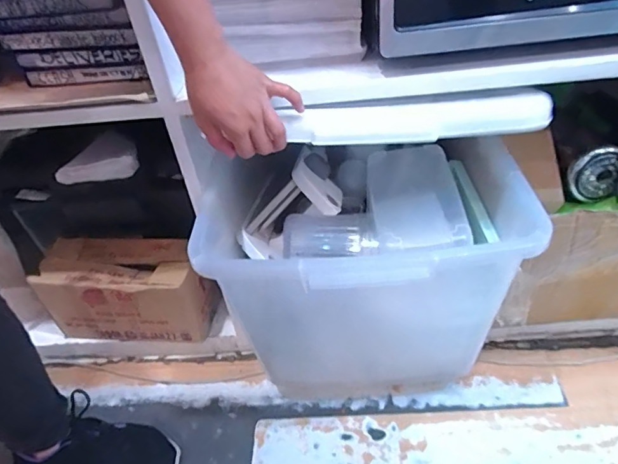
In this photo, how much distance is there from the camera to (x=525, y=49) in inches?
18.25

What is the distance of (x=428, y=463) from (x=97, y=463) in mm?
464

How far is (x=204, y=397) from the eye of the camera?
0.733 meters

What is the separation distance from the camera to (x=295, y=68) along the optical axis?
520 millimetres

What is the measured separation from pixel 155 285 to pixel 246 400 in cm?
23.9

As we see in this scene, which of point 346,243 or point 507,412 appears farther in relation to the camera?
point 507,412

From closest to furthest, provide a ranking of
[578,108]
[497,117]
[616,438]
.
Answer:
[497,117] < [616,438] < [578,108]

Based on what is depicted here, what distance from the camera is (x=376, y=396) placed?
70.6cm

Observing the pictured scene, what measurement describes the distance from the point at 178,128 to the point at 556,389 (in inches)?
26.25

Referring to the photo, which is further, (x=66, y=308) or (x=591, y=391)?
(x=66, y=308)

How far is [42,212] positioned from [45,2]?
40.0cm

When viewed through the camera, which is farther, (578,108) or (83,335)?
(83,335)

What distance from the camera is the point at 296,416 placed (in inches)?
27.51

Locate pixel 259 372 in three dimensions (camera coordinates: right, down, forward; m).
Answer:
(-0.085, 0.240, 0.759)

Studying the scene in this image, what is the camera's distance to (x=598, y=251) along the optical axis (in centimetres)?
54.3

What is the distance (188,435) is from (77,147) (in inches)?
20.87

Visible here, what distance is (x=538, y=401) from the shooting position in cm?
67.4

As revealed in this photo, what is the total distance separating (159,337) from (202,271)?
1.120 ft

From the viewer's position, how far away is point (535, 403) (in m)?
0.672

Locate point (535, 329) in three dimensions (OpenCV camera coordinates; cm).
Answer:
(38.1, 16.4, 74.2)

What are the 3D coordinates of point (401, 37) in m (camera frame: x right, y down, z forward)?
(0.094, -0.197, 0.447)

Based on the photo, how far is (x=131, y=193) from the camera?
721mm

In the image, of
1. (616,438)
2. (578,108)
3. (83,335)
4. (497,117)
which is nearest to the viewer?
(497,117)
